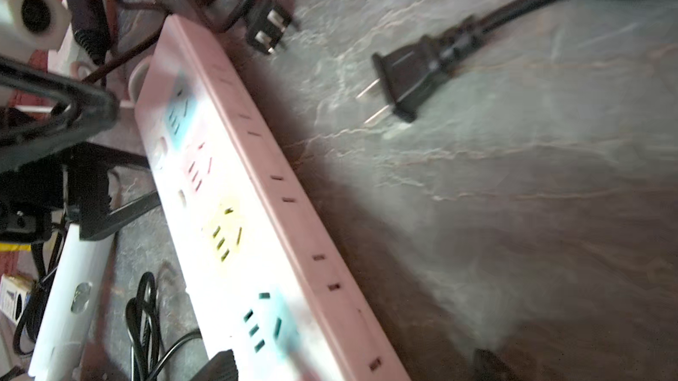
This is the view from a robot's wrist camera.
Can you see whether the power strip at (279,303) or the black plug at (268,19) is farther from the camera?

black plug

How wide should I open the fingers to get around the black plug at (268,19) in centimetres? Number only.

2.2

